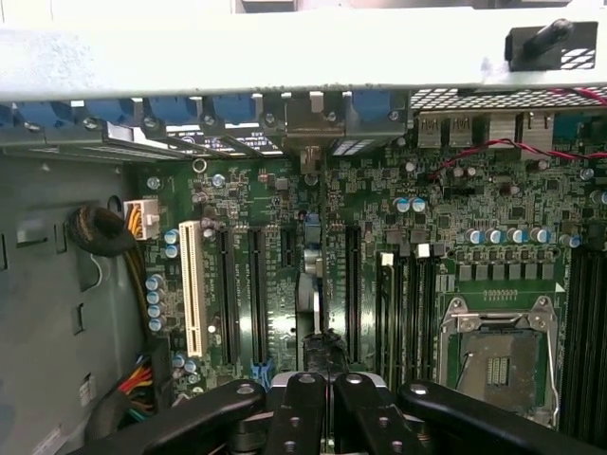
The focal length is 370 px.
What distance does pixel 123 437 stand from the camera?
7.8cm

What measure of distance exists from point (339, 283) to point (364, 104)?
147mm

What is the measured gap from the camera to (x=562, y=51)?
82 mm

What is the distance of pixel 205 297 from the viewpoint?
0.800ft

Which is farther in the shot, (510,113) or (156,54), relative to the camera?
(510,113)

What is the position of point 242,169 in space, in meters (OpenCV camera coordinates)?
(-0.038, -0.039, 0.234)

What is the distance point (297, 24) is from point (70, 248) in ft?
0.529

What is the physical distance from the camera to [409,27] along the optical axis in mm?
80

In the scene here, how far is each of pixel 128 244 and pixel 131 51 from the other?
13.5cm

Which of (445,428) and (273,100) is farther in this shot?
(273,100)

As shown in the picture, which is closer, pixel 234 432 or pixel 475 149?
pixel 234 432

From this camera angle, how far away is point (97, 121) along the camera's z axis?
4.96 inches

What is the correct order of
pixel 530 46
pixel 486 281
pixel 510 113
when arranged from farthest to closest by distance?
pixel 486 281 → pixel 510 113 → pixel 530 46

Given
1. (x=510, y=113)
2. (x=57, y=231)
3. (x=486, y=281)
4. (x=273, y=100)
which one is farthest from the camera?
(x=486, y=281)

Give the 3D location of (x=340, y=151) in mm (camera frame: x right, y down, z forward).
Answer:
(19, -41, 191)

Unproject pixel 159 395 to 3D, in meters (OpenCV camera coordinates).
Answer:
(-0.090, 0.103, 0.233)

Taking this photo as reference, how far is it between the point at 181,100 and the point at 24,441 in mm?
153

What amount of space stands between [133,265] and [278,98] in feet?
0.538

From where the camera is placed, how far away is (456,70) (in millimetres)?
82

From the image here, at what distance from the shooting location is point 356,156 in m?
0.231

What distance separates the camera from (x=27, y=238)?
155mm

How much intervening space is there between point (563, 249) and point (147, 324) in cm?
27.3

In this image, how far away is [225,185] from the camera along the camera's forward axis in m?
0.235
